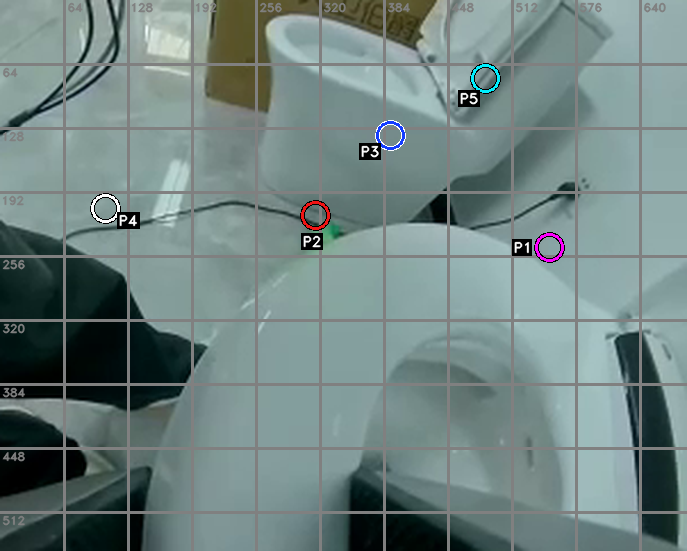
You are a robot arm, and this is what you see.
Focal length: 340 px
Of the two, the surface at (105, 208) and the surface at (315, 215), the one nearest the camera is the surface at (105, 208).
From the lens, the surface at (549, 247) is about 757 mm away.
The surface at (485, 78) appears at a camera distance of 643 mm.
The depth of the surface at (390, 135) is 761 mm.
